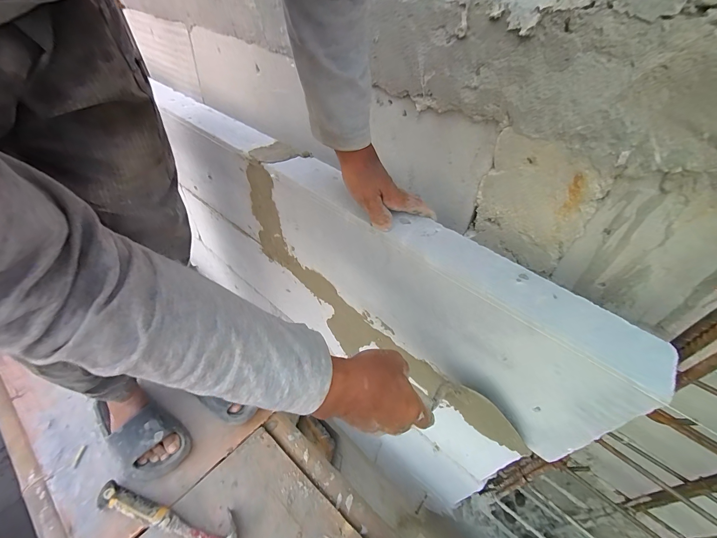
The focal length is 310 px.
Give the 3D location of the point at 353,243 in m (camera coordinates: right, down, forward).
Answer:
(-0.008, -0.037, 0.454)

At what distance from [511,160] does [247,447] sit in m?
0.749

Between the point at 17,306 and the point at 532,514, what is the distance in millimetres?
952

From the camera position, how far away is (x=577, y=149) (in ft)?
1.259

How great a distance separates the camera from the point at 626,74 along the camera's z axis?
1.068ft

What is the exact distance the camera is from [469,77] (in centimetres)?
42.5

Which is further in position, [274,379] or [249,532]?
[249,532]

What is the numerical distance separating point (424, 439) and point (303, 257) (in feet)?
1.393

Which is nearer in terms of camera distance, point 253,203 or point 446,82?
point 446,82

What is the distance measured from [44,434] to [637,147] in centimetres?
112.5

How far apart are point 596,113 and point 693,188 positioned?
0.127 m

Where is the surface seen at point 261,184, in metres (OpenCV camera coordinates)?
(-0.167, -0.145, 0.538)

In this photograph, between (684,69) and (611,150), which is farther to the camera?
(611,150)

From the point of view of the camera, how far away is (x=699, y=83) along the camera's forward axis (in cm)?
29.6

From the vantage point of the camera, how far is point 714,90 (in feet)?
0.963

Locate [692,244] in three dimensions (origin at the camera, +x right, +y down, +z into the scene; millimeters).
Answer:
(377, -28, 353)

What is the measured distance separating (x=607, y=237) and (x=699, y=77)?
0.590 ft

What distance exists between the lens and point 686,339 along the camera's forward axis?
33.5 cm

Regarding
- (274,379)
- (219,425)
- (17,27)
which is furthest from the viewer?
(219,425)

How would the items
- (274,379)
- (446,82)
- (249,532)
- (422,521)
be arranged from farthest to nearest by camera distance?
(422,521)
(249,532)
(446,82)
(274,379)

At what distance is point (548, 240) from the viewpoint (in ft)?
1.497

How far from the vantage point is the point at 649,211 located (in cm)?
36.9

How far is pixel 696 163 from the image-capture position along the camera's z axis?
316 millimetres
